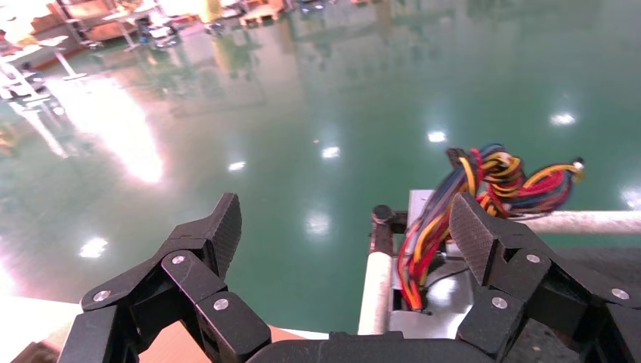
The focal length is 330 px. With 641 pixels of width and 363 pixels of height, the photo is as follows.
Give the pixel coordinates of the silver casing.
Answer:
[431,303]

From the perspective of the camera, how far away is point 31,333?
749 mm

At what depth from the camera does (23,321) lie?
0.787 metres

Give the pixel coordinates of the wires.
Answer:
(483, 189)

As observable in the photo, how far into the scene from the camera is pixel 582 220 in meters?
0.402

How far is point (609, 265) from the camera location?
0.424 metres

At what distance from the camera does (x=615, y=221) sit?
392mm

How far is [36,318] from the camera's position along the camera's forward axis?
0.789 m

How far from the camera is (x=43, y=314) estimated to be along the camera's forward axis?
79.0 cm
